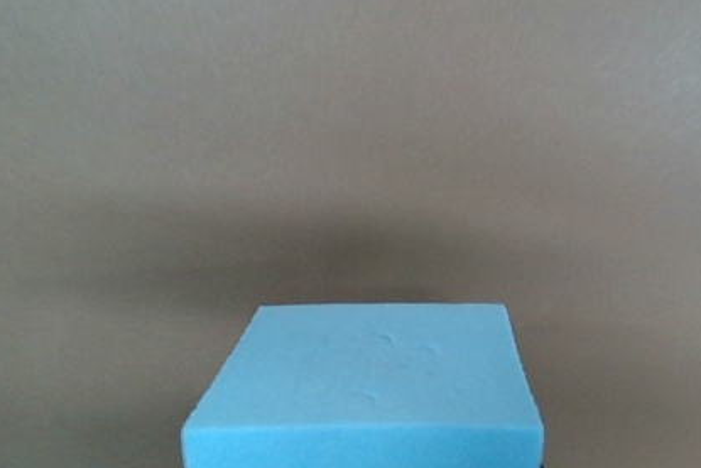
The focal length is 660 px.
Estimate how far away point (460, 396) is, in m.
0.127
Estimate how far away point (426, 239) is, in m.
0.227
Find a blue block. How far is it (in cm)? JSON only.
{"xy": [365, 440], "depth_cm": 11.7}
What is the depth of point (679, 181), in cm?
24.5
